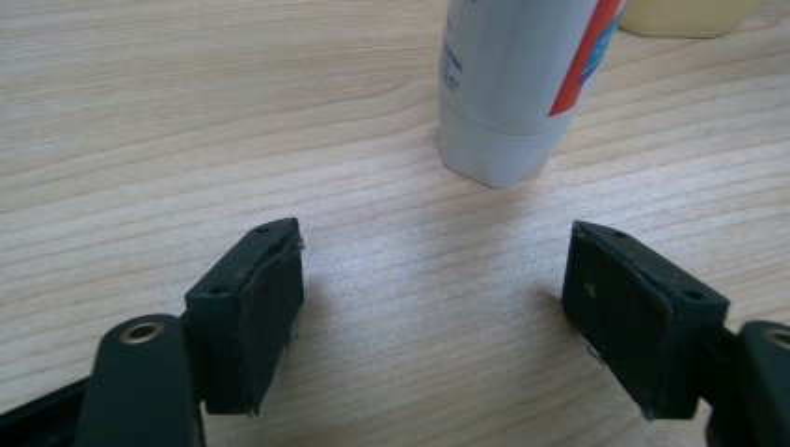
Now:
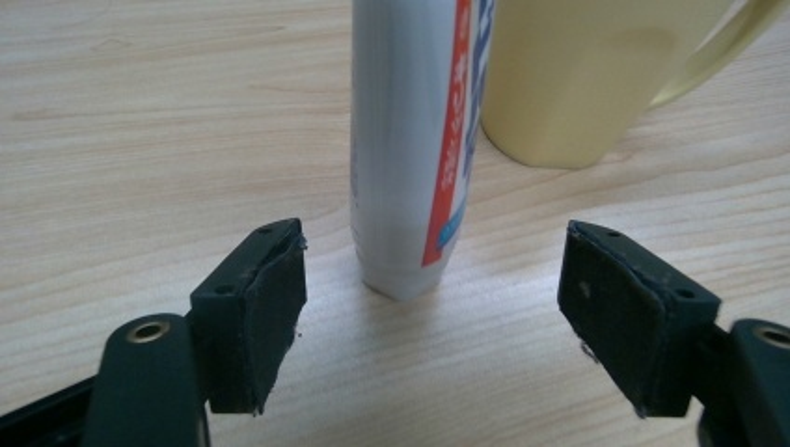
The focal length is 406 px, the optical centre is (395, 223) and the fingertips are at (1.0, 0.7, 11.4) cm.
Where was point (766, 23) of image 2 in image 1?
out of view
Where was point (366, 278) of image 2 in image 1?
[448, 160]
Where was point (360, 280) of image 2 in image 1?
[440, 164]
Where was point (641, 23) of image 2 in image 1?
out of view
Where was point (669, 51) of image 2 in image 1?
out of view
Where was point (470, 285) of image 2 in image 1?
[581, 172]
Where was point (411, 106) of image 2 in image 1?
out of view
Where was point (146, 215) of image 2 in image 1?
[166, 94]
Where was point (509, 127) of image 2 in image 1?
out of view
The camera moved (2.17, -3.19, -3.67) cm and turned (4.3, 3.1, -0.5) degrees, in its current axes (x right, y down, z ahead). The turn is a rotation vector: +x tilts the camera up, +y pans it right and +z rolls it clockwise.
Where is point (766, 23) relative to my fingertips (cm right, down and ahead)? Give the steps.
Same point in image 1: out of view, so can't triangulate
Estimated depth ≈ 16.6 cm
Right of the camera ≈ 15.3 cm
Down from the camera ≈ -8.3 cm
From the fingertips = (right, down, depth) - fingertips = (15.3, -8.3, 16.6) - (1.0, 0.7, 11.4) = (14.3, -9.0, 5.2) cm
Between the fingers? no
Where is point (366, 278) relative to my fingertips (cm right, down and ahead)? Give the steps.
Same point in image 1: (448, 160)
Lens distortion: small
Corrected for the turn = (448, 160) rotated by (-4.3, -3.1, 0.5) degrees = (426, 192)
Shift in y = 192 - 278 = -86 px
Pixels from centre = 192 - 223 = -31 px
Depth = (focal length × move down - pixels from centre × move ahead) / shift = (406 × (-3.19) - (-31) × (-3.67)) / (-86) = (-1295.14 - 113.77) / (-86) = -1408.91 / (-86) = 16.4 cm
Right of the camera = (x - centre x) × depth / focal length = (366 - 395) × 16.4 / 406 = -1.2 cm
Down from the camera = (y - centre y) × depth / focal length = (278 - 223) × 16.4 / 406 = 2.2 cm
From the fingertips = (right, down, depth) - fingertips = (-1.2, 2.2, 16.4) - (1.0, 0.7, 11.4) = (-2.2, 1.5, 5.0) cm
Between the fingers? no
